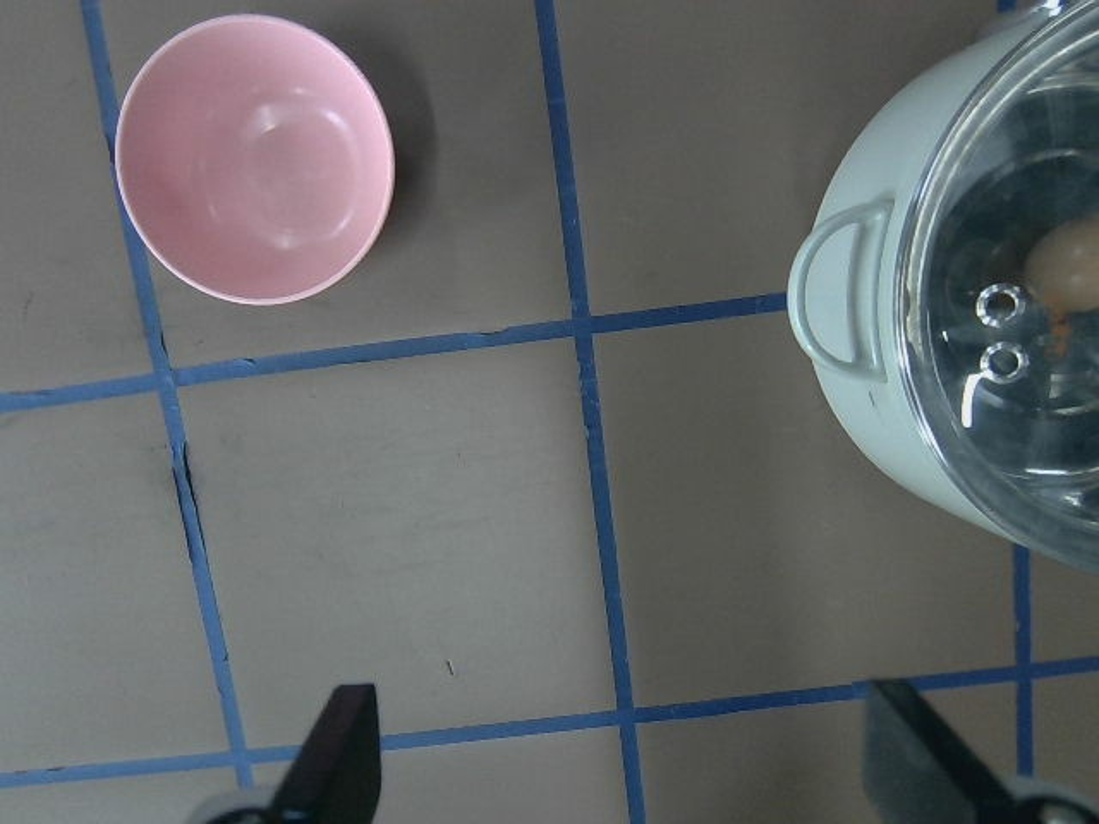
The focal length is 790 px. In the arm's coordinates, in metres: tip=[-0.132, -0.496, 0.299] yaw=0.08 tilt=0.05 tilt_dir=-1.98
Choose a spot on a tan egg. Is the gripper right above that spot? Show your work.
Tan egg: pixel (1062, 265)
Where the gripper would land: (588, 436)
Gap right in the image ≈ 0.229 m
Gap up in the image ≈ 0.092 m
Image right, in the arm's axes = (cos(yaw), sin(yaw)) = (cos(0.08), sin(0.08)) = (0.997, 0.080)
Image up, in the arm's axes = (-sin(yaw), cos(yaw)) = (-0.080, 0.997)
Move = gap right × image right + gap up × image up = 0.229 × (0.997, 0.080) + 0.092 × (-0.080, 0.997) = (0.221, 0.110) m
New position = tip + move = (-0.132, -0.496) + (0.221, 0.110) = (0.089, -0.386) m
Distance to move = √(0.221² + 0.110²) = 0.247 m
Lined up (within 0.02 m)? 0.247 ≥ 0.02, so no
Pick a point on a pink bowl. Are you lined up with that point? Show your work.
Pink bowl: pixel (253, 145)
Where the gripper would land: (588, 436)
Gap right in the image ≈ -0.177 m
Gap up in the image ≈ 0.161 m
Image right, in the arm's axes = (cos(yaw), sin(yaw)) = (cos(0.08), sin(0.08)) = (0.997, 0.080)
Image up, in the arm's axes = (-sin(yaw), cos(yaw)) = (-0.080, 0.997)
Move = gap right × image right + gap up × image up = -0.177 × (0.997, 0.080) + 0.161 × (-0.080, 0.997) = (-0.189, 0.146) m
New position = tip + move = (-0.132, -0.496) + (-0.189, 0.146) = (-0.321, -0.350) m
Distance to move = √((-0.189)² + 0.146²) = 0.239 m
Lined up (within 0.02 m)? 0.239 ≥ 0.02, so no
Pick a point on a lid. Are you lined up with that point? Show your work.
Lid: pixel (998, 301)
Where the gripper would land: (588, 436)
Gap right in the image ≈ 0.206 m
Gap up in the image ≈ 0.075 m
Image right, in the arm's axes = (cos(yaw), sin(yaw)) = (cos(0.08), sin(0.08)) = (0.997, 0.080)
Image up, in the arm's axes = (-sin(yaw), cos(yaw)) = (-0.080, 0.997)
Move = gap right × image right + gap up × image up = 0.206 × (0.997, 0.080) + 0.075 × (-0.080, 0.997) = (0.199, 0.091) m
New position = tip + move = (-0.132, -0.496) + (0.199, 0.091) = (0.067, -0.405) m
Distance to move = √(0.199² + 0.091²) = 0.219 m
Lined up (within 0.02 m)? 0.219 ≥ 0.02, so no
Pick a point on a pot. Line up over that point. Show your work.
Pot: pixel (964, 236)
Where the gripper would land: (588, 436)
Gap right in the image ≈ 0.187 m
Gap up in the image ≈ 0.107 m
Image right, in the arm's axes = (cos(yaw), sin(yaw)) = (cos(0.08), sin(0.08)) = (0.997, 0.080)
Image up, in the arm's axes = (-sin(yaw), cos(yaw)) = (-0.080, 0.997)
Move = gap right × image right + gap up × image up = 0.187 × (0.997, 0.080) + 0.107 × (-0.080, 0.997) = (0.178, 0.122) m
New position = tip + move = (-0.132, -0.496) + (0.178, 0.122) = (0.046, -0.374) m
Distance to move = √(0.178² + 0.122²) = 0.216 m
Already lined up (within 0.02 m)? 0.216 ≥ 0.02, so no
